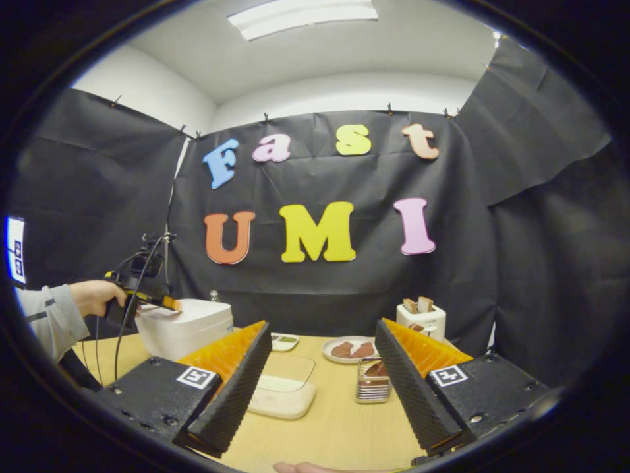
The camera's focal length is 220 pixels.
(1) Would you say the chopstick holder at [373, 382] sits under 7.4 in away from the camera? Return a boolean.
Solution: false
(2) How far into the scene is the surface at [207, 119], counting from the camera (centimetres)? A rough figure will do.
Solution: 188 cm
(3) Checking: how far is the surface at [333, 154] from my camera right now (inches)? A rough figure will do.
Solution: 42 in
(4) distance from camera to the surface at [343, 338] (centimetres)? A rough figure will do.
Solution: 70 cm
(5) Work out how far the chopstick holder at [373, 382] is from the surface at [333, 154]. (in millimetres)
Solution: 1139 mm
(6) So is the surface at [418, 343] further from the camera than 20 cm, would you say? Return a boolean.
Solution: false
